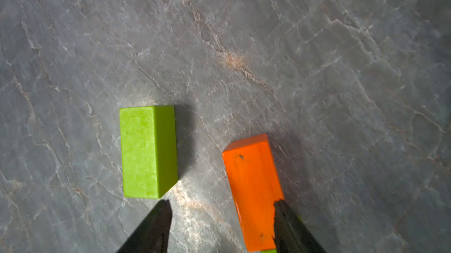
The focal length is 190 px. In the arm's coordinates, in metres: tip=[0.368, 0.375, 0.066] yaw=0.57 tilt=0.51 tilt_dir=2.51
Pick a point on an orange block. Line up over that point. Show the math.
Orange block: pixel (248, 158)
Where the gripper would land: (226, 193)
Error right in the picture ~ 0.013 m
Error up in the picture ~ 0.022 m
Picture right, in the arm's axes = (cos(yaw), sin(yaw)) = (cos(0.57), sin(0.57)) = (0.842, 0.540)
Picture up, in the arm's axes = (-sin(yaw), cos(yaw)) = (-0.540, 0.842)
Move = error right * picture right + error up * picture up = 0.013 * (0.842, 0.540) + 0.022 * (-0.540, 0.842) = (-0.001, 0.026) m
Goal = tip + move = (0.368, 0.375) + (-0.001, 0.026) = (0.367, 0.401) m
Length of the move = sqrt((-0.001)**2 + 0.026**2) = 0.026 m
Lined up before the move (within 0.02 m)? 0.026 >= 0.02, so no
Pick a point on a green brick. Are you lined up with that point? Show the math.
Green brick: pixel (148, 123)
Where the gripper would land: (226, 193)
Error right in the picture ~ -0.055 m
Error up in the picture ~ 0.041 m
Picture right, in the arm's axes = (cos(yaw), sin(yaw)) = (cos(0.57), sin(0.57)) = (0.842, 0.540)
Picture up, in the arm's axes = (-sin(yaw), cos(yaw)) = (-0.540, 0.842)
Move = error right * picture right + error up * picture up = -0.055 * (0.842, 0.540) + 0.041 * (-0.540, 0.842) = (-0.068, 0.005) m
Goal = tip + move = (0.368, 0.375) + (-0.068, 0.005) = (0.300, 0.380) m
Length of the move = sqrt((-0.068)**2 + 0.005**2) = 0.068 m
Lined up (within 0.02 m)? 0.068 >= 0.02, so no
